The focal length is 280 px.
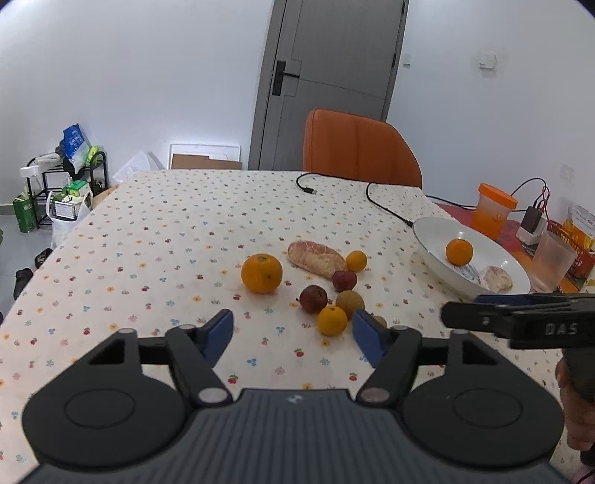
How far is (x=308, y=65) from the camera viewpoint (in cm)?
145.0

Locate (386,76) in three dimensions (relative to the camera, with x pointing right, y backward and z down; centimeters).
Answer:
(62.2, -154.9, -116.7)

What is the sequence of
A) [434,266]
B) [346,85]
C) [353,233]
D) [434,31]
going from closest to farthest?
[434,266]
[353,233]
[434,31]
[346,85]

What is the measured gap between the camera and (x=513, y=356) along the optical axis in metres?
0.22

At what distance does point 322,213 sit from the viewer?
437mm

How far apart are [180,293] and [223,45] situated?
1.67 metres

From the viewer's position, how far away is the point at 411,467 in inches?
1.40

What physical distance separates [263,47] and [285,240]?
5.170 feet

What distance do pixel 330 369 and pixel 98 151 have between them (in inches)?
73.20

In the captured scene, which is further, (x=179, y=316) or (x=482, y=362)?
(x=179, y=316)

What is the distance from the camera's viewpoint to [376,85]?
1579mm

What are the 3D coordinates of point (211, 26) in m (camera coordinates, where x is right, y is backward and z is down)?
(-0.500, -1.199, -1.326)

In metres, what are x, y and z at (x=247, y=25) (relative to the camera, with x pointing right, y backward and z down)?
(-0.286, -1.245, -1.338)

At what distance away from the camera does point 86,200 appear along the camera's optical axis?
1241mm

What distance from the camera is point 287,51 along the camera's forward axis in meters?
1.38

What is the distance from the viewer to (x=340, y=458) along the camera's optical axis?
4.0 centimetres

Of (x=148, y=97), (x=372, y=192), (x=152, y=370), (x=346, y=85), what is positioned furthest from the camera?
(x=346, y=85)

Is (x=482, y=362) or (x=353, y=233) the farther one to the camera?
(x=353, y=233)

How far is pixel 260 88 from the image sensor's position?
1.48 metres

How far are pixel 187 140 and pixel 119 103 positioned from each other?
0.55 meters

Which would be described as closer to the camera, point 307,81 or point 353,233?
point 353,233

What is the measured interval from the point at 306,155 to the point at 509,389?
65.2 cm

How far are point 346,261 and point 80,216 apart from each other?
158.7 centimetres
